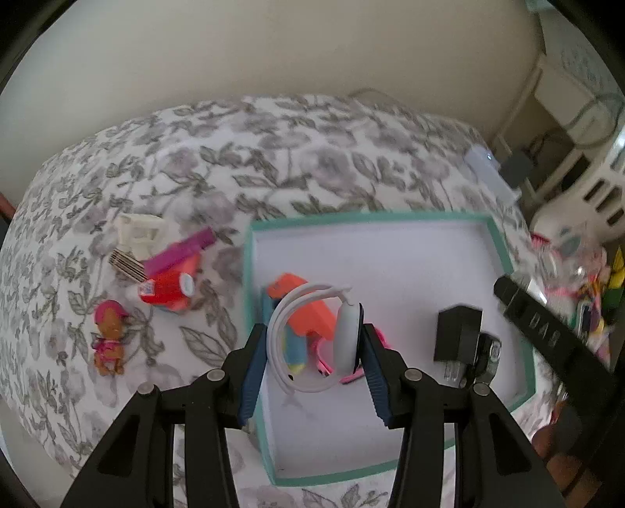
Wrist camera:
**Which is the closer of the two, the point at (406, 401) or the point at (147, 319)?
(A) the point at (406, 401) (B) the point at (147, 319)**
A

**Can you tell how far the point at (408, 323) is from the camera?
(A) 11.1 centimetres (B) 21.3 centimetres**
B

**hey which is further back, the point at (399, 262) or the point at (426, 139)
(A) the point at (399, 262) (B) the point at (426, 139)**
B

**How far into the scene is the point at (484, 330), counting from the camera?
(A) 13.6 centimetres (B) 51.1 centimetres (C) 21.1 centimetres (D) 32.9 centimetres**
C

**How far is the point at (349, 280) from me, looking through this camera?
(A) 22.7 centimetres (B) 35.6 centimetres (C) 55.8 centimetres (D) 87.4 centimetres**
A

